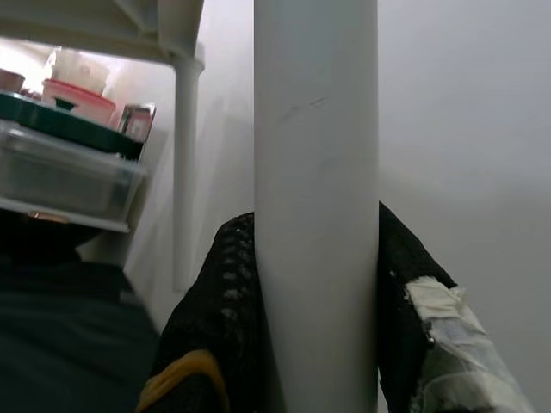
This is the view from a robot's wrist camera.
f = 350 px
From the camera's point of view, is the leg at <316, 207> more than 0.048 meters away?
Yes

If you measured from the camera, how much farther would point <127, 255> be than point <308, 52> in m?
0.74 meters

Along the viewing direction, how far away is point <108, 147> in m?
0.81 meters

